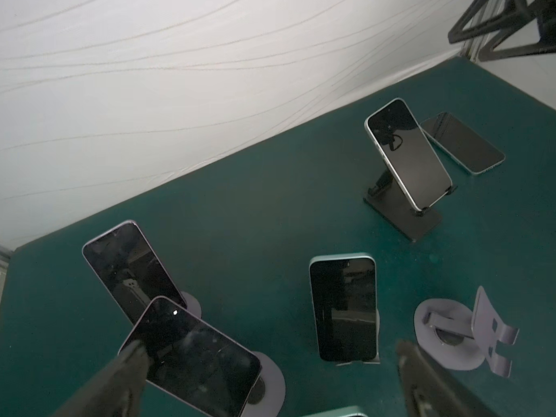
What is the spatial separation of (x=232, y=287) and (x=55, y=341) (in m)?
0.319

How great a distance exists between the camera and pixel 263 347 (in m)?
0.402

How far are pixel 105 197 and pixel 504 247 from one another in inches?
29.62

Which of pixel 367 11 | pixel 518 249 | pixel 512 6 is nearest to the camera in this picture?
pixel 512 6

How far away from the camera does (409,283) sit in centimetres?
41.6

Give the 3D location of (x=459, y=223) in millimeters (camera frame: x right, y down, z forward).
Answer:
(295, 22, 451)

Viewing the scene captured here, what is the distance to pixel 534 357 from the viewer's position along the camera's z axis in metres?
0.346

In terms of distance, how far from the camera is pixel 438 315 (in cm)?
37.3

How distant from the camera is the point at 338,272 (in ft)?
0.979

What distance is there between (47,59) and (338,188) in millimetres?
506

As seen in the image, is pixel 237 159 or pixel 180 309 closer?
pixel 180 309

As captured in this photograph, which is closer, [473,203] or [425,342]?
[425,342]

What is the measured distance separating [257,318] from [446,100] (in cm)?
58.3

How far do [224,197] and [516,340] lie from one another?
49.8 centimetres

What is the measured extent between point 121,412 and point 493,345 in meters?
0.392

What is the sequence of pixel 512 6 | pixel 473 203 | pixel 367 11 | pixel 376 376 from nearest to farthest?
pixel 512 6
pixel 376 376
pixel 473 203
pixel 367 11

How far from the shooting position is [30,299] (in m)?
0.511

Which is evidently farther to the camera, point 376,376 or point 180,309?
point 376,376

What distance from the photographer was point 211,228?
1.737ft

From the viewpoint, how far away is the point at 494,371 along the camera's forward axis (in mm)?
318

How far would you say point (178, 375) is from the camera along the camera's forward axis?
28.6cm

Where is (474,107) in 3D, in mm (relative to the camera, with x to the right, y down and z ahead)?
(412, -199, 579)

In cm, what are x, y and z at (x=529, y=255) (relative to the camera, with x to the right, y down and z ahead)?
(36.6, 6.4, 40.8)
